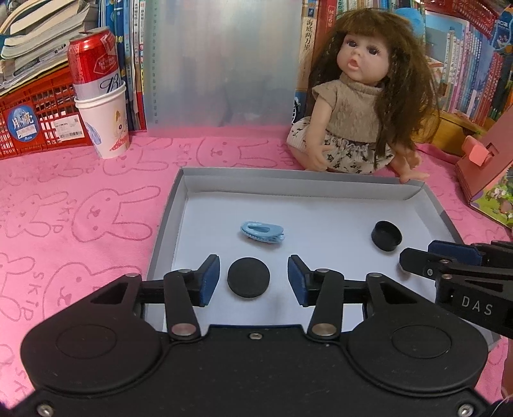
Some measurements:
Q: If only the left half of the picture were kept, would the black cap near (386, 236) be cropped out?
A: Yes.
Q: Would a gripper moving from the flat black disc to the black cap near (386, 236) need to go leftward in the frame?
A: No.
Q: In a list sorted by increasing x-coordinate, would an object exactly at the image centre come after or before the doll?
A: Before.
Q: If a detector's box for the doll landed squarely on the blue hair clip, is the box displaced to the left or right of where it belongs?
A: Left.
